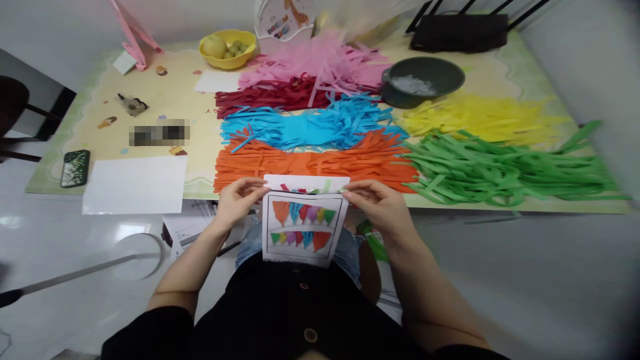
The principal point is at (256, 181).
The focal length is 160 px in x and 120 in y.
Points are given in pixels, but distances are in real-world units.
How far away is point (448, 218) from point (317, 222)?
0.869 metres

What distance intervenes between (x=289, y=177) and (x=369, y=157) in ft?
0.697

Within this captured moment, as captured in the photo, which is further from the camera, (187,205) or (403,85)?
(187,205)

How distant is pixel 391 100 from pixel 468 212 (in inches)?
30.99

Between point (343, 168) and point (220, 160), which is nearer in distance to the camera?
point (343, 168)

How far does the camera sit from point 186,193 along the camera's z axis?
420 millimetres

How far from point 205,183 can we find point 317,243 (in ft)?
1.052

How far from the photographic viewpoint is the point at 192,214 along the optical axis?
2.325ft

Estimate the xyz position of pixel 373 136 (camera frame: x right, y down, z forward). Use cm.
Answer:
(27.2, -13.8, 37.1)

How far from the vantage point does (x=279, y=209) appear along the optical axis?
30.3 cm

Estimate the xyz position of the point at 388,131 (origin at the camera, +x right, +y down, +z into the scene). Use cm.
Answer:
(32.2, -16.4, 38.9)

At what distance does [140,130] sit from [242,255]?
2.036 feet

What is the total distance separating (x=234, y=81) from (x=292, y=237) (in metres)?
0.637

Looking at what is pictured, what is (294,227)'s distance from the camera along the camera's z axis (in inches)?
12.26

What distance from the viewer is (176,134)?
1.570ft

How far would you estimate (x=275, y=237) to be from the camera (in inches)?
13.21

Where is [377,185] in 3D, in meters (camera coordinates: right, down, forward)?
(0.191, 0.009, 0.252)

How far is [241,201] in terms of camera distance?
0.269 metres

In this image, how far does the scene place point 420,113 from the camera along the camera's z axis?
14.92 inches

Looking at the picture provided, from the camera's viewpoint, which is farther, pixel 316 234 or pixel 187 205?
pixel 187 205

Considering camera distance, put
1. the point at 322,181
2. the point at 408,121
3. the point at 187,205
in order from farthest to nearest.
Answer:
the point at 187,205 → the point at 408,121 → the point at 322,181

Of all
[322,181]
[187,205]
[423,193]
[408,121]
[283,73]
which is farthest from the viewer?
[187,205]

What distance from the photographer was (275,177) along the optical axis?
295 millimetres
